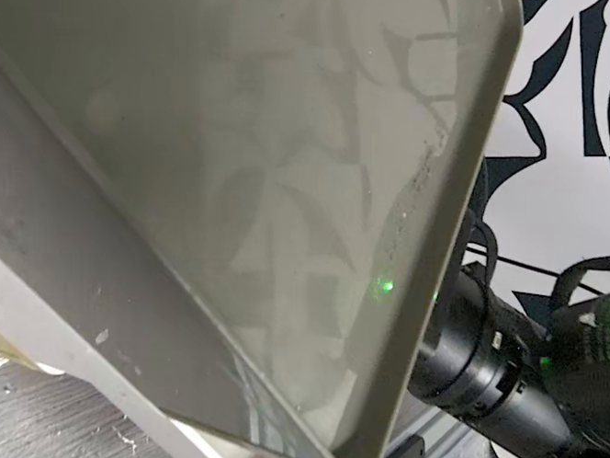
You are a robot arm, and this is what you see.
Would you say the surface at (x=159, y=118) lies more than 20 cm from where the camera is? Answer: No.
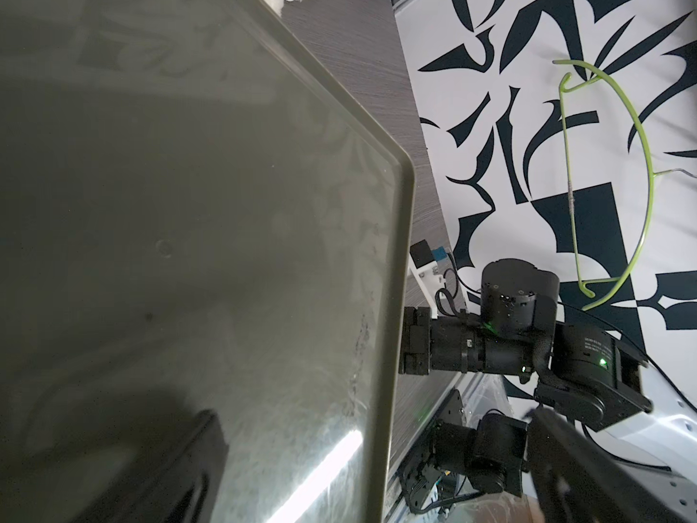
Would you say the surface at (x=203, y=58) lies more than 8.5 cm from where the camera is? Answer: Yes.
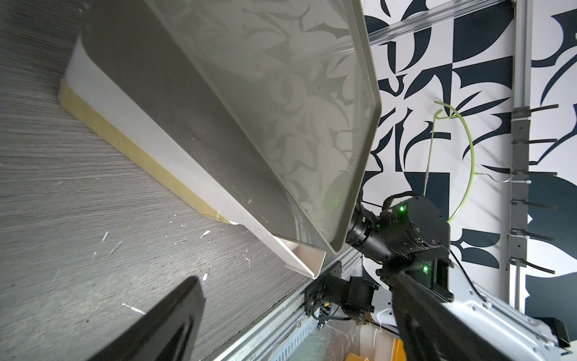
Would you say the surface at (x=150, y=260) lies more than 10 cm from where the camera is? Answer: Yes.
